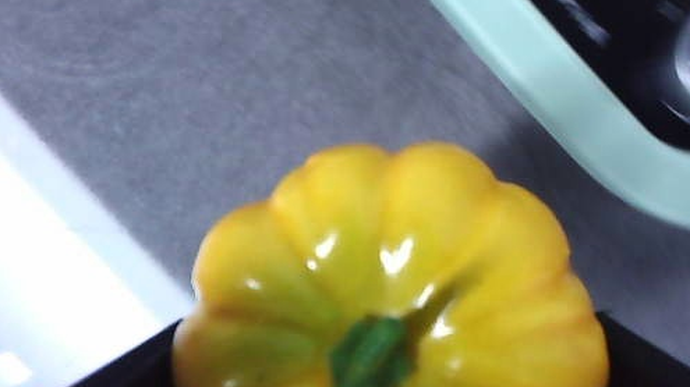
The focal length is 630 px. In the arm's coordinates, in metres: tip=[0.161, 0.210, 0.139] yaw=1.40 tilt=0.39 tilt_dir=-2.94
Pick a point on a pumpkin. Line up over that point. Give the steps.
Pumpkin: pixel (393, 329)
Where the gripper would land: (393, 337)
Error right in the picture ≈ 0.005 m
Error up in the picture ≈ 0.009 m
Picture right, in the arm's axes = (cos(yaw), sin(yaw)) = (cos(1.40), sin(1.40)) = (0.170, 0.985)
Picture up, in the arm's axes = (-sin(yaw), cos(yaw)) = (-0.985, 0.170)
Move = error right * picture right + error up * picture up = 0.005 * (0.170, 0.985) + 0.009 * (-0.985, 0.170) = (-0.008, 0.006) m
Target = tip + move = (0.161, 0.210) + (-0.008, 0.006) = (0.153, 0.216) m
Length of the move = sqrt((-0.008)^2 + 0.006^2) = 0.010 m
Already lined up (within 0.02 m)? 0.010 < 0.02, so yes
